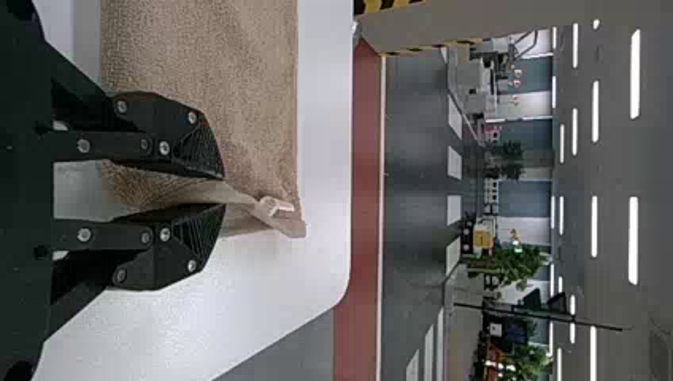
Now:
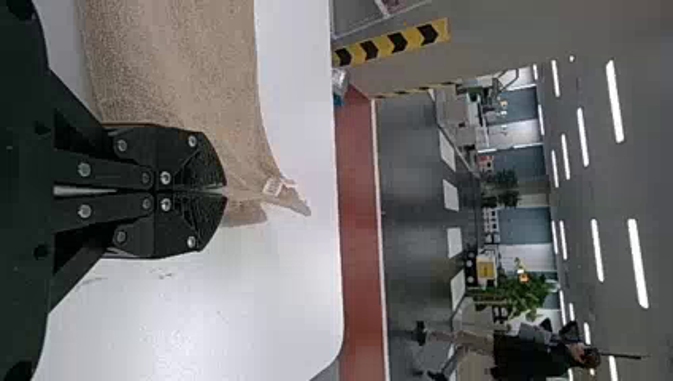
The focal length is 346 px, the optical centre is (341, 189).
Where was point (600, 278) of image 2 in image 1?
[593, 254]
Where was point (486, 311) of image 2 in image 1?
[478, 279]
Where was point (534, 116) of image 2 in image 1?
[547, 88]
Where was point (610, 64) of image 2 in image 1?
[636, 34]
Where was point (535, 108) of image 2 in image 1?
[549, 80]
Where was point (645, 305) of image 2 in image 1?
[634, 282]
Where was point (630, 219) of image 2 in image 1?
[633, 198]
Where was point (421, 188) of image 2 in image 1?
[426, 153]
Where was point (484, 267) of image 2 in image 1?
[481, 236]
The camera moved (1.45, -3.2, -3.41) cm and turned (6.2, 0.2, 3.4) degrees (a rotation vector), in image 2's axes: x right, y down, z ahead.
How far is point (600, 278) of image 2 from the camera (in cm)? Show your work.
Same point in image 1: (593, 254)
Lens distortion: small
Without the rotation = (593, 254) rotated by (-6.2, -0.2, -3.4) degrees = (602, 278)
Shift in x = 602 - 600 = 2 px, too small to triangulate
Estimated depth ≈ 689.3 cm
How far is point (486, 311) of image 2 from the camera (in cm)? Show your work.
Same point in image 1: (478, 279)
Lens distortion: small
Without the rotation = (478, 279) rotated by (-6.2, -0.2, -3.4) degrees = (488, 311)
Shift in x = 488 - 486 = 2 px, too small to triangulate
Estimated depth ≈ 854.0 cm
